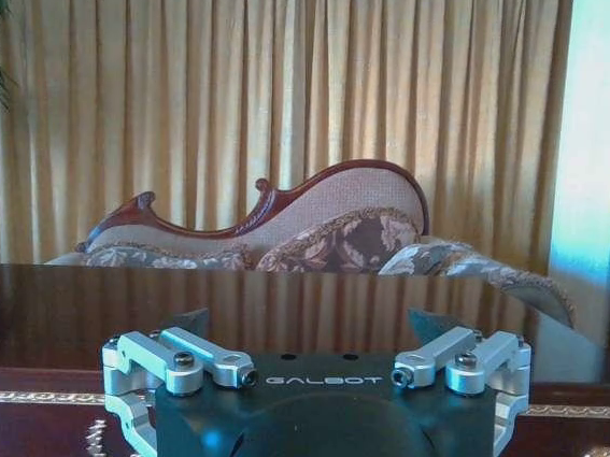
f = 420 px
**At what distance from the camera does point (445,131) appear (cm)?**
258.7 centimeters from the camera.

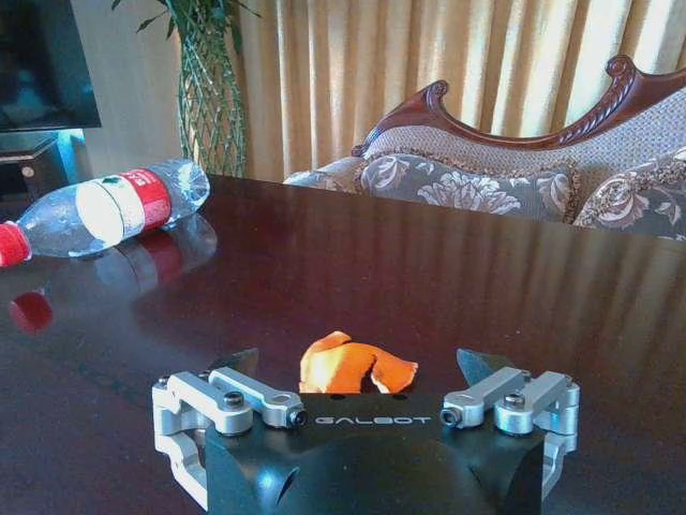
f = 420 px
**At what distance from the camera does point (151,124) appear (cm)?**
257.3 centimeters from the camera.

